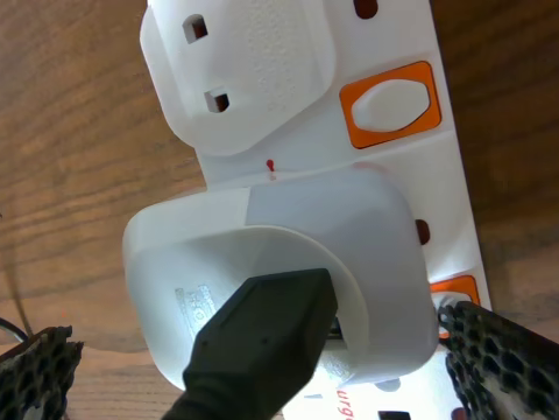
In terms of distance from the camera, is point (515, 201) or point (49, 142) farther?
point (49, 142)

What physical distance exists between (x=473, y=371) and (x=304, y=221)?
0.045 meters

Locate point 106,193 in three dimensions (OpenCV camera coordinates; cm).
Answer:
(-7.2, -0.7, 15.1)

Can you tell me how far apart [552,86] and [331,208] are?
0.074 metres

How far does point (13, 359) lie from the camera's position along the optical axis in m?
0.071

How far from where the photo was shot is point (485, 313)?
8.4cm

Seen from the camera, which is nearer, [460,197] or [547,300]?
[460,197]

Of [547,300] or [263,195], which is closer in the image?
[263,195]

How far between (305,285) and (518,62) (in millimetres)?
85

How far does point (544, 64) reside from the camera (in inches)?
3.96

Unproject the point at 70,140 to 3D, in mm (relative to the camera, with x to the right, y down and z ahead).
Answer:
(-86, -29, 148)

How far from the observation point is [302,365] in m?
0.049

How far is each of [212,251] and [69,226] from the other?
0.393ft

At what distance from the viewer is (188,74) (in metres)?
0.098

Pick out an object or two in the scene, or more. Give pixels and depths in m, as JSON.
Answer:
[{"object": "white socket cover", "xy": [242, 70], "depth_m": 0.094}, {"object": "strip", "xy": [453, 175], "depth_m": 0.095}, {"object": "white adapter", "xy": [271, 257], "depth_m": 0.070}, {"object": "orange switch", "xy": [454, 286], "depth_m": 0.102}]

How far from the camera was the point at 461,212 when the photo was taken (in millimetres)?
97

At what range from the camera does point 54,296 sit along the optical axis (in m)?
0.179

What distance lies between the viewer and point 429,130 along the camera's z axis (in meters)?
0.092
